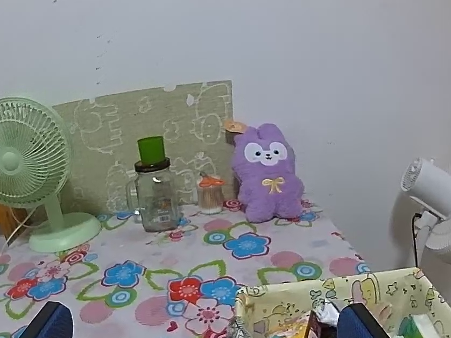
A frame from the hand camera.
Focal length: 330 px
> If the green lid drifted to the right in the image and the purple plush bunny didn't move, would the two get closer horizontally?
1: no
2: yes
2
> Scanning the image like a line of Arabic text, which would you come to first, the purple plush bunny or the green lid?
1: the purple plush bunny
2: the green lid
1
